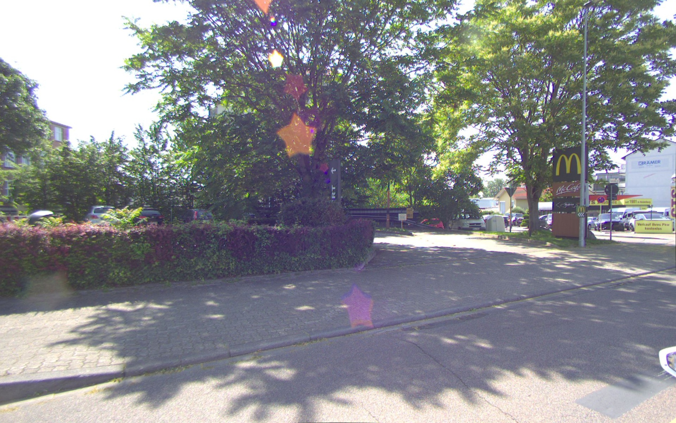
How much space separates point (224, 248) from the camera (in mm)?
7134

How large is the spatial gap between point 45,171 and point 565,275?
33509 mm

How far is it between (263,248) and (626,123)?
19.9 metres

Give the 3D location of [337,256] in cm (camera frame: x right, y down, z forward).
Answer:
(-8, 102, 861)

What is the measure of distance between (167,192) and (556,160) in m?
26.4

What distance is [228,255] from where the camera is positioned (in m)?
7.19

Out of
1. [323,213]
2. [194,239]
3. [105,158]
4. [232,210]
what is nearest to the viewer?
[194,239]

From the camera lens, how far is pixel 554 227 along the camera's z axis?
686 inches

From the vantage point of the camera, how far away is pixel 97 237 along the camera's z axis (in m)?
5.99

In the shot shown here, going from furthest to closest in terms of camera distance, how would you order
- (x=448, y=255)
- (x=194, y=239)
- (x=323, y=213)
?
(x=448, y=255) → (x=323, y=213) → (x=194, y=239)

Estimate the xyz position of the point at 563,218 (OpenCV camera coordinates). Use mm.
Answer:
(11000, 211, 17083)

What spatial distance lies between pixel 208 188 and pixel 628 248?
16.6 meters

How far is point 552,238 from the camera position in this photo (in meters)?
15.7

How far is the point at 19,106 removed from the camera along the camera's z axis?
50.3 feet

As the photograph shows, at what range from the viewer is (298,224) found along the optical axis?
8.15m

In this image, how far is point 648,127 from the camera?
690 inches

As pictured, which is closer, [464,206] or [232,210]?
[232,210]

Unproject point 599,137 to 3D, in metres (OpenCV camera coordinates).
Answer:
(13.02, -3.70, 17.40)

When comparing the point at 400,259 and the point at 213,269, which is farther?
the point at 400,259

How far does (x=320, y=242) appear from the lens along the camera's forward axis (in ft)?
27.6

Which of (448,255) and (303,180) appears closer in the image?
(448,255)

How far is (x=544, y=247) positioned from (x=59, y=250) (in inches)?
591

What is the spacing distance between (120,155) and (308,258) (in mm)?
25116
